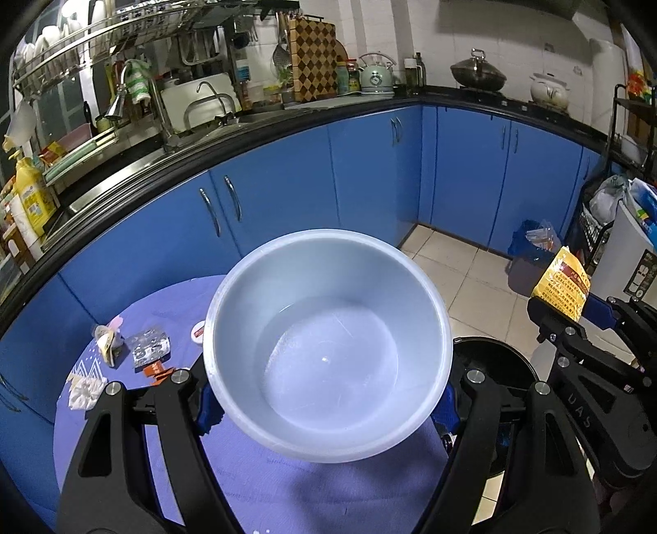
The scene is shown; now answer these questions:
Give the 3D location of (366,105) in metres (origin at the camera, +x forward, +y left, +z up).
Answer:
(0.721, -0.127, 0.533)

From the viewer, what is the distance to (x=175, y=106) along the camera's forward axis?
64.4cm

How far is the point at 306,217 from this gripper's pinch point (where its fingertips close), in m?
0.61

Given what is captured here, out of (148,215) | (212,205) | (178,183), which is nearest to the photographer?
(148,215)

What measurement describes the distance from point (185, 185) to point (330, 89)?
1.02 m

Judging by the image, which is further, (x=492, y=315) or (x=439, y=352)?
(x=492, y=315)

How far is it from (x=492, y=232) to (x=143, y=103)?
160.4 cm

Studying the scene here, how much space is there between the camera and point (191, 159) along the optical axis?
41.1 centimetres

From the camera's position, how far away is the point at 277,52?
875 millimetres

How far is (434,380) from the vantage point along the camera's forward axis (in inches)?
2.79

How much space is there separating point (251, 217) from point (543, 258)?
3.674 ft

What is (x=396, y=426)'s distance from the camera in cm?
6.4

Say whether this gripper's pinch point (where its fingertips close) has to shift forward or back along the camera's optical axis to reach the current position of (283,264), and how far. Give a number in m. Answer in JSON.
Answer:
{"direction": "back", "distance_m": 0.023}

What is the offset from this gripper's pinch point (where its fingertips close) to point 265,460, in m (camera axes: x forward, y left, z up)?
(0.056, 0.061, -0.155)

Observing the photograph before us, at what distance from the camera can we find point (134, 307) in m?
0.37

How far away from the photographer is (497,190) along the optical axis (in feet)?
3.30

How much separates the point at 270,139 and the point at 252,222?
0.20 meters

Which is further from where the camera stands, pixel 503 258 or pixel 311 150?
pixel 503 258

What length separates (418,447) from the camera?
183 mm

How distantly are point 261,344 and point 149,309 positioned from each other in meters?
0.38

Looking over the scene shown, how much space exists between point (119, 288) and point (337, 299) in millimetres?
479

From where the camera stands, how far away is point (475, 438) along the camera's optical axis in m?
0.05

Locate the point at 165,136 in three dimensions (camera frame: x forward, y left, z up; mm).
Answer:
(638, 542, 426)

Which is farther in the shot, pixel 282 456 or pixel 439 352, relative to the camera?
pixel 282 456

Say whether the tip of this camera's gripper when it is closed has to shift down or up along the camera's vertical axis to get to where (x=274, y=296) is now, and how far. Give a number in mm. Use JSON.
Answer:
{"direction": "up", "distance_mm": 20}

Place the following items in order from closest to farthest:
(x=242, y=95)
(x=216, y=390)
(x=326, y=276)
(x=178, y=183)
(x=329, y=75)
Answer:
(x=216, y=390) → (x=326, y=276) → (x=178, y=183) → (x=242, y=95) → (x=329, y=75)

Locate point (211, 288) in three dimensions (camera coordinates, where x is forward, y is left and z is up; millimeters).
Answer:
(385, 192, -40)
